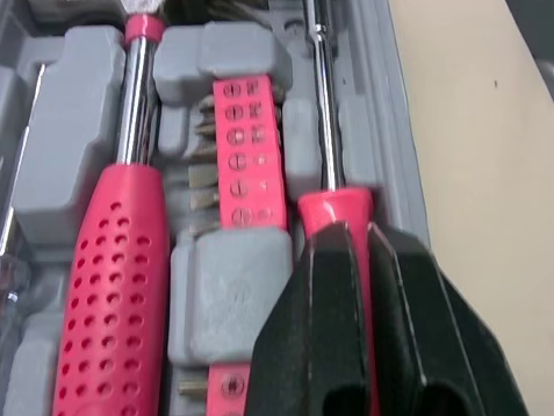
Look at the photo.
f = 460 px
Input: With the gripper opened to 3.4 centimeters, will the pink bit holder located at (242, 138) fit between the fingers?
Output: yes
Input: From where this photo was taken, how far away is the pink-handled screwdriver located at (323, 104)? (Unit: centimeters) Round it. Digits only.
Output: 12
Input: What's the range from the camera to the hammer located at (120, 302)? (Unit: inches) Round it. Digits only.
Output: 4
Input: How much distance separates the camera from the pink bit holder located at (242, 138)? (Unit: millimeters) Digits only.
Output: 112
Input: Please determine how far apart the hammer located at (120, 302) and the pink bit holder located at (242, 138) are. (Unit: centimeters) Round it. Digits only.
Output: 5
